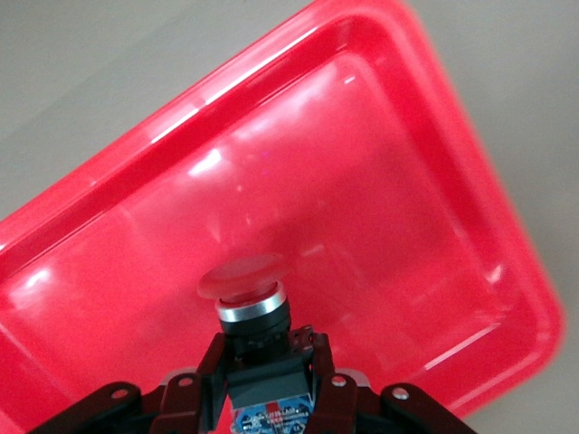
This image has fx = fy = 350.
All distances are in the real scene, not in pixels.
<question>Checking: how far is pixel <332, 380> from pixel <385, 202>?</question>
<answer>Pixel <385, 202> lies at a distance from pixel <332, 380> of about 13.4 cm.</answer>
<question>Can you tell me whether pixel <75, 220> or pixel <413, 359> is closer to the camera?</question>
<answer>Comparing pixel <75, 220> and pixel <413, 359>, the smaller distance from the camera belongs to pixel <75, 220>.</answer>
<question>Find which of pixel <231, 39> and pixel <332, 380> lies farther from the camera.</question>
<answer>Comparing pixel <332, 380> and pixel <231, 39>, the more distant object is pixel <231, 39>.</answer>
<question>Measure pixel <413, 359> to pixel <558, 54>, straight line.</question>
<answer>The estimated distance from pixel <558, 54> to pixel <413, 359> is 21.8 cm.</answer>
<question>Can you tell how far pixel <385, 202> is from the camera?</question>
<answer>The scene depth at pixel <385, 202> is 22.4 cm.</answer>
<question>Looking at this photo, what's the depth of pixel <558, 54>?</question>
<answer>The camera sees pixel <558, 54> at a depth of 21.4 cm.</answer>
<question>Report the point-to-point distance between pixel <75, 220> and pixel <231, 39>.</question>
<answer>The real-world distance between pixel <75, 220> and pixel <231, 39> is approximately 14.0 cm.</answer>
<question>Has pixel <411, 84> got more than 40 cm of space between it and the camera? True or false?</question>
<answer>false</answer>
